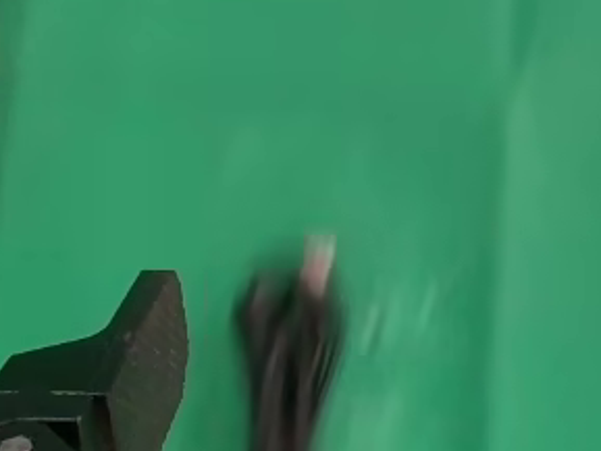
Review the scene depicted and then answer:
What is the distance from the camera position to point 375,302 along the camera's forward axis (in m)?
0.393

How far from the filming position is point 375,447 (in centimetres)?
38.7

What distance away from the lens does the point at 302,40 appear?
1.340ft

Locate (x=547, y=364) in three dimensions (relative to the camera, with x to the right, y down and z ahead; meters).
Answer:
(0.107, 0.060, 0.378)

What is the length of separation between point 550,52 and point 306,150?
0.380 feet

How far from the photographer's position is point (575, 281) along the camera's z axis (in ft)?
1.246

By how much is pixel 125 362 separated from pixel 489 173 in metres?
0.283

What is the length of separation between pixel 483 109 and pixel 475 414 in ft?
0.437

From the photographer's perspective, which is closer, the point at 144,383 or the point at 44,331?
the point at 144,383

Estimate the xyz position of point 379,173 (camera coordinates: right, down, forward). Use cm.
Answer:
(3.6, -2.3, 39.8)

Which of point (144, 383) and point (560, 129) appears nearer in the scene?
point (144, 383)

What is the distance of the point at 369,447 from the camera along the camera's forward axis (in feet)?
1.271

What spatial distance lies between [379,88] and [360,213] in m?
0.056

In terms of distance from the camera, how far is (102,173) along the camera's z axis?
41.7 cm

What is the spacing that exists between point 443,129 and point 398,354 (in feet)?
0.329

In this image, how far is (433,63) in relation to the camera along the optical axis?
398mm

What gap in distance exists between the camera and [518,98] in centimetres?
39.1

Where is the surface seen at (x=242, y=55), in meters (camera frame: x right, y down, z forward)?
(-0.024, -0.076, 0.412)

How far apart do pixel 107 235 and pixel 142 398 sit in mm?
285

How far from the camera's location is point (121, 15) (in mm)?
422
